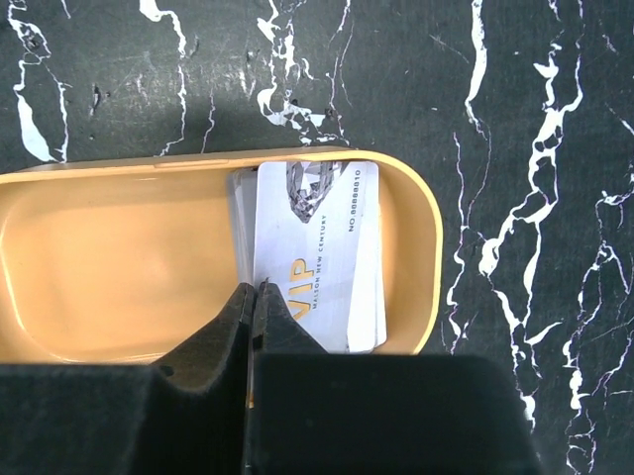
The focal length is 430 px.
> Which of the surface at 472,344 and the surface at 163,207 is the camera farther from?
The surface at 472,344
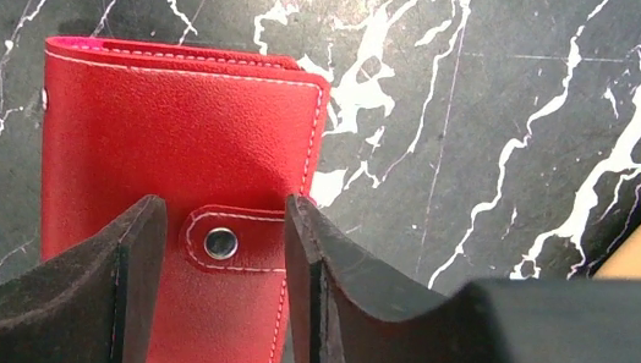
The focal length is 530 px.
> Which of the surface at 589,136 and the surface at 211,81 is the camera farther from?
The surface at 589,136
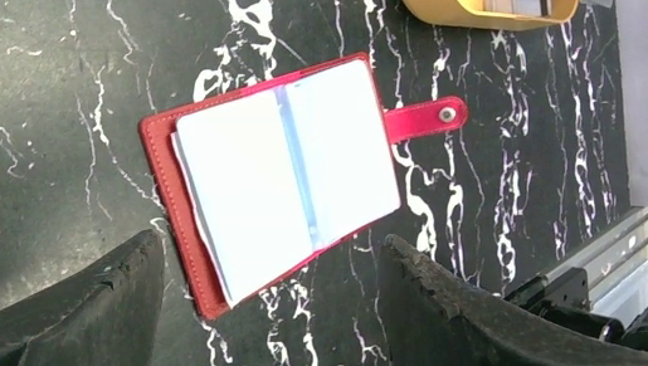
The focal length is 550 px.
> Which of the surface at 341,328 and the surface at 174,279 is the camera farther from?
The surface at 341,328
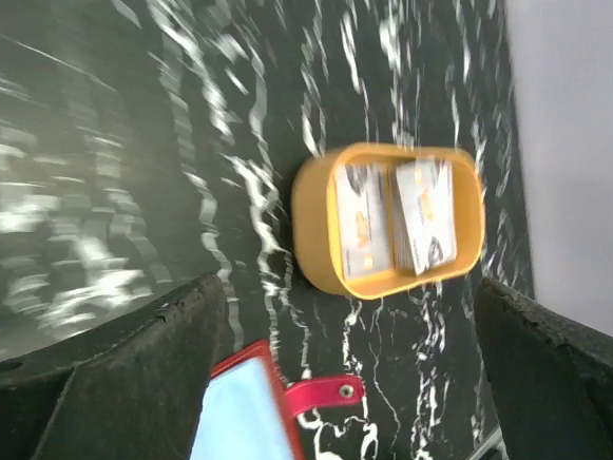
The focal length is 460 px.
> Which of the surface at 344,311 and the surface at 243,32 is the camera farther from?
The surface at 344,311
